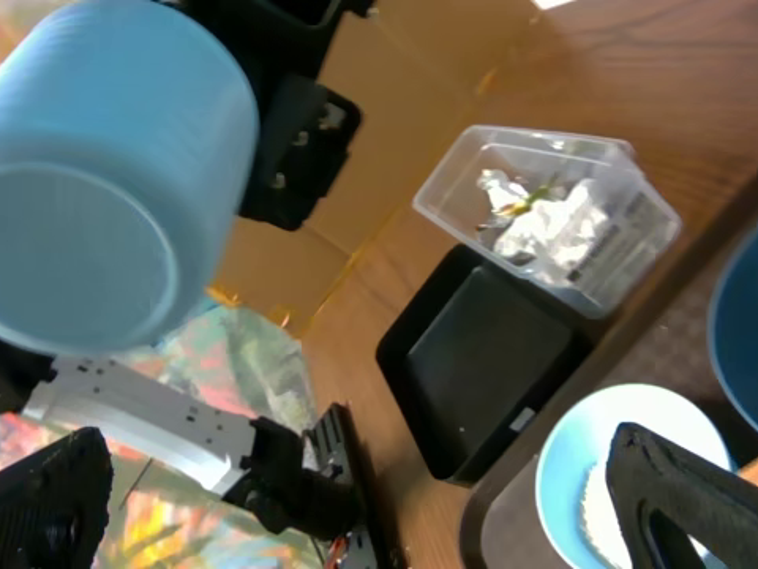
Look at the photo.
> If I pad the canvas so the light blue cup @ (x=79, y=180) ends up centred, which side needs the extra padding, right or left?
Left.
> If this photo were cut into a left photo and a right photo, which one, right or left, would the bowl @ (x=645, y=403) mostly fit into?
Right.
